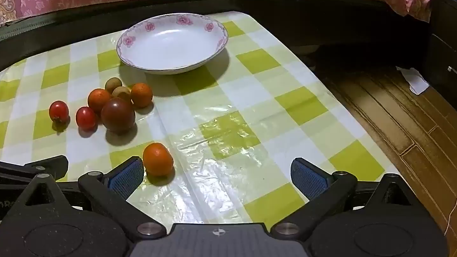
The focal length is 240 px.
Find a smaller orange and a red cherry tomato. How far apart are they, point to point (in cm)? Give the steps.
Smaller orange: at (157, 160), depth ≈ 21.6 cm
Red cherry tomato: at (85, 116), depth ≈ 25.5 cm
Difference in the image plane ≈ 11.2 cm
Depth difference = 25.5 − 21.6 = 3.9 cm
Distance = √(difference in the image plane² + depth difference²) = √(11.2² + 3.9²) = 11.9 cm
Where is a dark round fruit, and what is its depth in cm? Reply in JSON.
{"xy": [117, 114], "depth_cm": 24.6}
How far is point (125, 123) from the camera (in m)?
0.252
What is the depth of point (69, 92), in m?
0.310
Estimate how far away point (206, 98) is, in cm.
31.3
